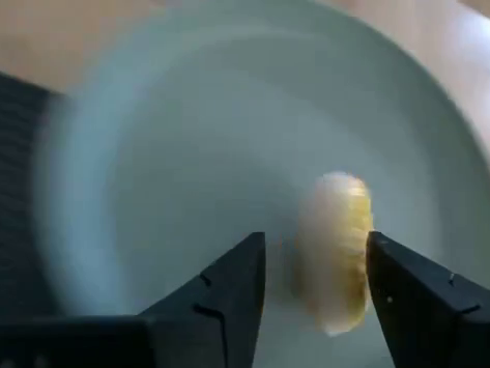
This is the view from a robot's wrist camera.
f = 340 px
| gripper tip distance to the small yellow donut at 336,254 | 0.007 m |
